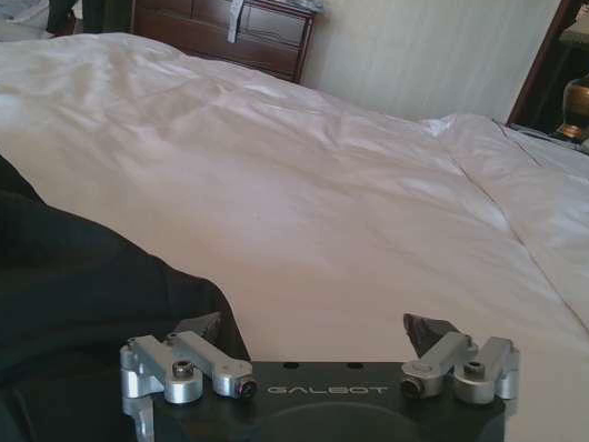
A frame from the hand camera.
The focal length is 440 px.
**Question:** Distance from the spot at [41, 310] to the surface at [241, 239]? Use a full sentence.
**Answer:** Taking depth into account, the surface at [241, 239] and the spot at [41, 310] are 22.3 cm apart.

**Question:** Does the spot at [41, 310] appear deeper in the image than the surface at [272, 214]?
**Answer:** No

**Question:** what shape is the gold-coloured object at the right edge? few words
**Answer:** rounded, like a vase

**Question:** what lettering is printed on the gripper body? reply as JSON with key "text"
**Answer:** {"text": "GALBOT"}

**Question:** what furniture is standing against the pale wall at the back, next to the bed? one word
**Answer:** dresser

